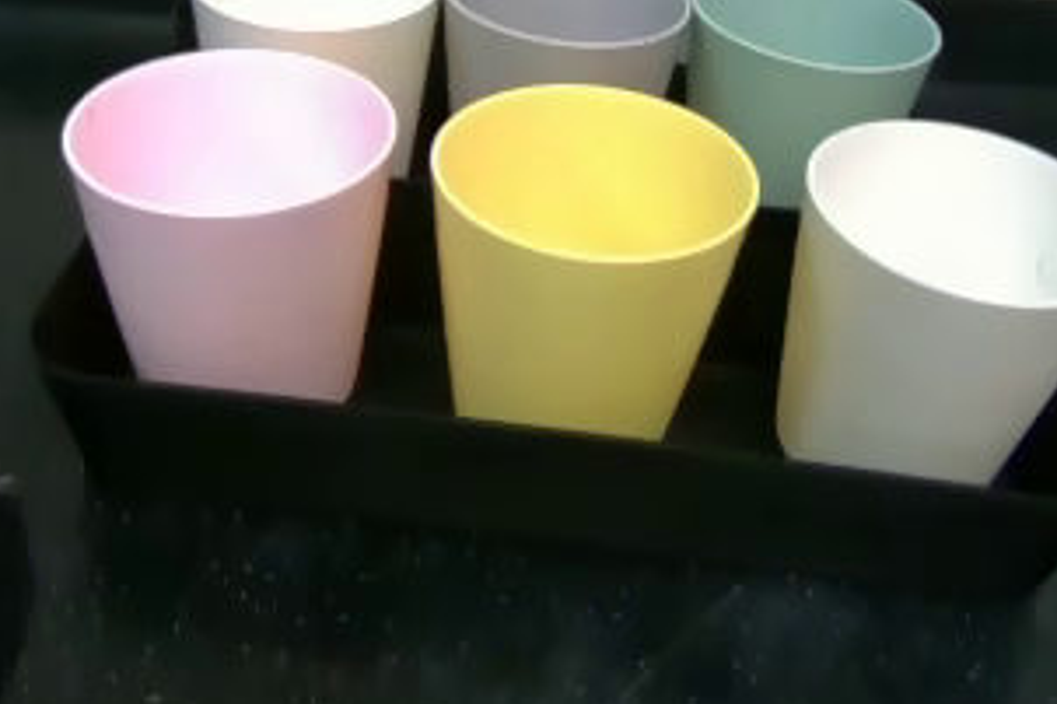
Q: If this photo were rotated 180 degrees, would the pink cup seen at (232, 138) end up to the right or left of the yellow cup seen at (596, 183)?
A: Right
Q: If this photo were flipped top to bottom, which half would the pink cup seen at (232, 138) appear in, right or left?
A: Left
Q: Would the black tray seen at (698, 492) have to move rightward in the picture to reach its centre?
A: No
